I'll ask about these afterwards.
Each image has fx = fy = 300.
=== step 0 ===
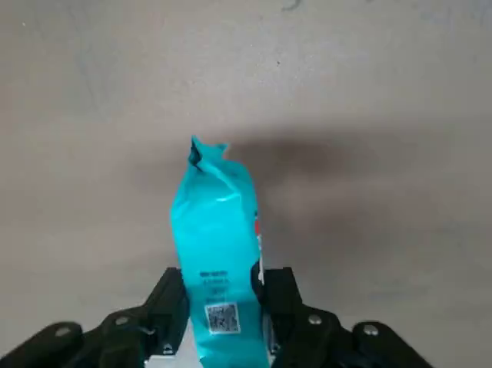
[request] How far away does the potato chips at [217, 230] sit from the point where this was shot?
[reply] 11.2 cm
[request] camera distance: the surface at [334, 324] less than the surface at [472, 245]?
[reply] Yep
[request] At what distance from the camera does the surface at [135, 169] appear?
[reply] 18.8 cm
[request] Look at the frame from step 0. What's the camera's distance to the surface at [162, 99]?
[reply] 17.5 cm
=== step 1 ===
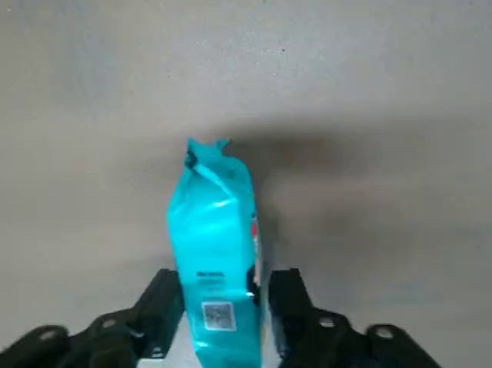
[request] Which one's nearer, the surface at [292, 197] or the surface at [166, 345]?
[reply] The surface at [166, 345]
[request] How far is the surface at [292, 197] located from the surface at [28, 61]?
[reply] 16.7 cm
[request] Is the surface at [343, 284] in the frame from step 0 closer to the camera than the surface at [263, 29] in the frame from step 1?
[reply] Nope
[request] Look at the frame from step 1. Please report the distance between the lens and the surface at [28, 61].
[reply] 16.6 cm
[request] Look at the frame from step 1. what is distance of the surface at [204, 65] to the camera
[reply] 15.6 cm
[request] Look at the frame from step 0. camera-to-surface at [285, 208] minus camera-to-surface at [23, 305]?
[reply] -4.0 cm
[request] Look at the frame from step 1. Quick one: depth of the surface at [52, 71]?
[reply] 16.6 cm
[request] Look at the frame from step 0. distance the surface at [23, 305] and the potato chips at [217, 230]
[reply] 20.9 cm
